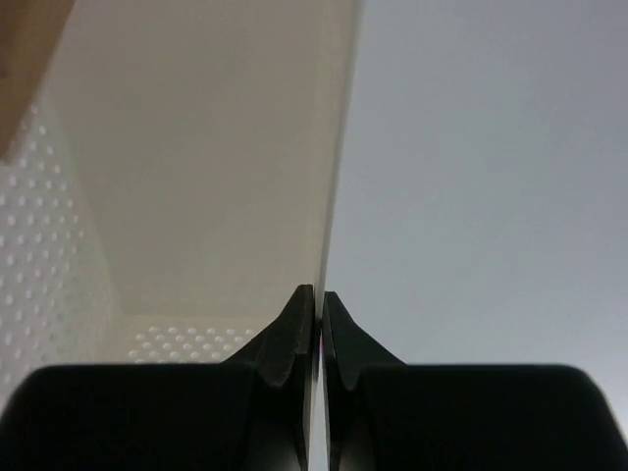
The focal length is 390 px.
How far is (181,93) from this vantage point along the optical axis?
0.602 ft

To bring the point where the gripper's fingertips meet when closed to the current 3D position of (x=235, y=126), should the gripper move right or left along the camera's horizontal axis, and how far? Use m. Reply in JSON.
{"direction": "left", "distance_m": 0.039}

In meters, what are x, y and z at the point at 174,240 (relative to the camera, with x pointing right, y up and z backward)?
(-0.083, 0.000, -0.217)

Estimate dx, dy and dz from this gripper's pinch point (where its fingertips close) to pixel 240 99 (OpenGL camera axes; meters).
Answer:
(-0.035, 0.088, -0.032)

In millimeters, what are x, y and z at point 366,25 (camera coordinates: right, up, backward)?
(62, 294, -523)

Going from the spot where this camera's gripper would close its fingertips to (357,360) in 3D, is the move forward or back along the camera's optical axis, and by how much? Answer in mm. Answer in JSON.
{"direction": "back", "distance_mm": 71}

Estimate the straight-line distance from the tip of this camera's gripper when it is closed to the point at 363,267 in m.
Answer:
0.52

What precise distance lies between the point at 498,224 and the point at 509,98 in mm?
203

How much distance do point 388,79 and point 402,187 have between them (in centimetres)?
16.5

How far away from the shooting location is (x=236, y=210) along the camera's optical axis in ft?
0.68

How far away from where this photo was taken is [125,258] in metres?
0.22

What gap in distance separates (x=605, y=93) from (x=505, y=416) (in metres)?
0.74

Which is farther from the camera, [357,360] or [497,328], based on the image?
[497,328]

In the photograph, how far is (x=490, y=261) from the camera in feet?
2.24

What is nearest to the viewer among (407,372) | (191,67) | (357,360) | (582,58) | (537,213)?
(407,372)

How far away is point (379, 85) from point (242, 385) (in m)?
0.58

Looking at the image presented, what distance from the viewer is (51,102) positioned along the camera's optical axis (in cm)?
18.3

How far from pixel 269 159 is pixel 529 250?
634mm

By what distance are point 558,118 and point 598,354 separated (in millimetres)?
509

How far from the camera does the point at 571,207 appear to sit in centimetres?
65.8

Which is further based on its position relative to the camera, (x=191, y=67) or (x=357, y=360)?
(x=191, y=67)

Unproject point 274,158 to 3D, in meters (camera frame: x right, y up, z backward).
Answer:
(-0.023, 0.040, -0.191)

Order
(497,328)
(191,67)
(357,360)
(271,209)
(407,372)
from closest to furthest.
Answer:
(407,372) < (357,360) < (191,67) < (271,209) < (497,328)

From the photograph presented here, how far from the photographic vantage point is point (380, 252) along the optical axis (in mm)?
659

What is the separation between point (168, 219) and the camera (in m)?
0.21

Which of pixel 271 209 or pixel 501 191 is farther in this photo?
pixel 501 191

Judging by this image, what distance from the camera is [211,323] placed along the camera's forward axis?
23.2 centimetres
